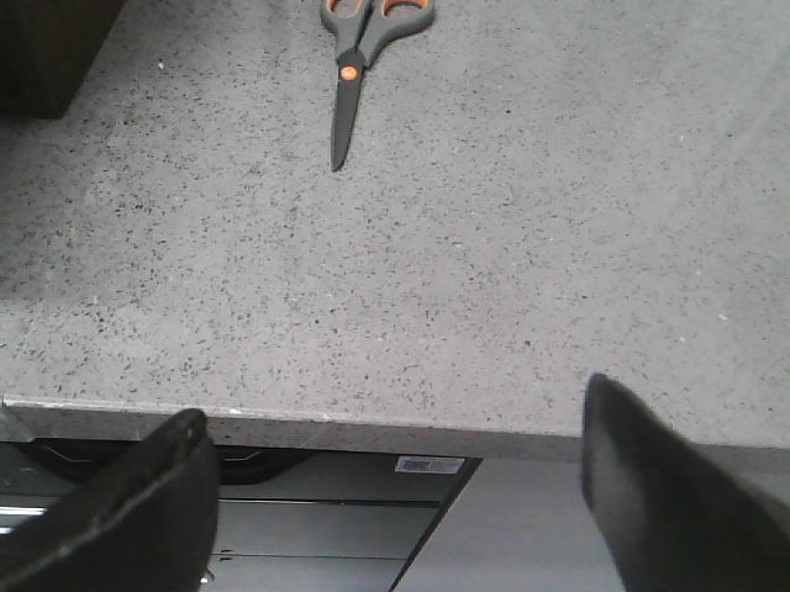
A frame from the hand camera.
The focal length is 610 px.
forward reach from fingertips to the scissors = 35.7cm
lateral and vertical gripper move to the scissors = 2.5cm left, 8.5cm up
